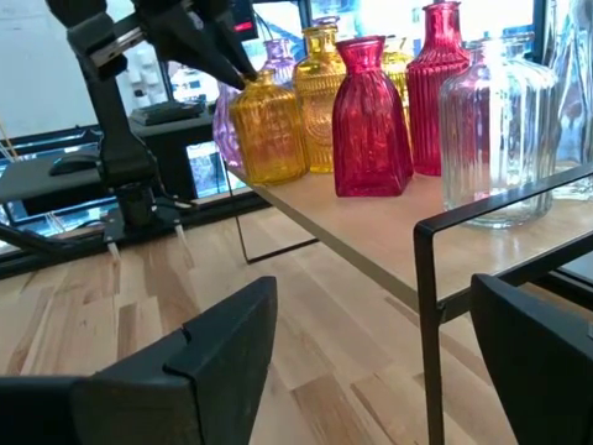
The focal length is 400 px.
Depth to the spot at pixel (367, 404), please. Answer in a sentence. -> From the viewpoint of this photo, the spot at pixel (367, 404) is 30.0 centimeters away.
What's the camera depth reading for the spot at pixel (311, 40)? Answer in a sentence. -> Judging by eye, the spot at pixel (311, 40) is 36.0 centimeters from the camera.
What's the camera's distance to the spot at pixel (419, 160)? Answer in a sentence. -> Relative to the camera, the spot at pixel (419, 160) sits at a depth of 32.4 centimeters.
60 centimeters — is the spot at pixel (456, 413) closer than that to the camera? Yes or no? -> Yes
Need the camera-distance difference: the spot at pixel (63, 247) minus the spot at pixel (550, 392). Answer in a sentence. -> Relative to the spot at pixel (550, 392), the spot at pixel (63, 247) is further back by 62.9 centimeters.
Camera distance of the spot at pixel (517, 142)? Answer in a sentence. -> The z-distance from the camera to the spot at pixel (517, 142) is 19.8 centimeters.
